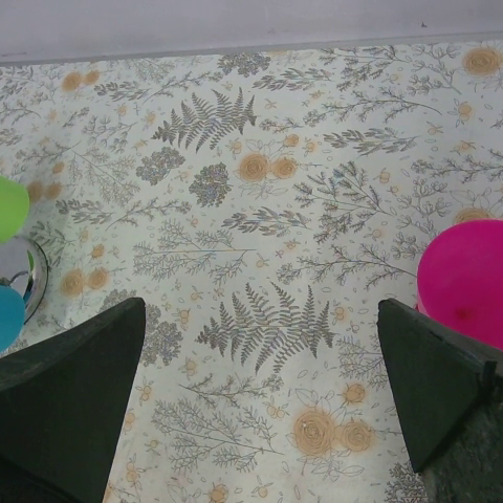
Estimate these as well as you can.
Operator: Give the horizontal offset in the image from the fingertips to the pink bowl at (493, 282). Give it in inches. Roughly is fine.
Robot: right: 6 in
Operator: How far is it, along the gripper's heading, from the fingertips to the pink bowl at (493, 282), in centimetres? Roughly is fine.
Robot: 7 cm
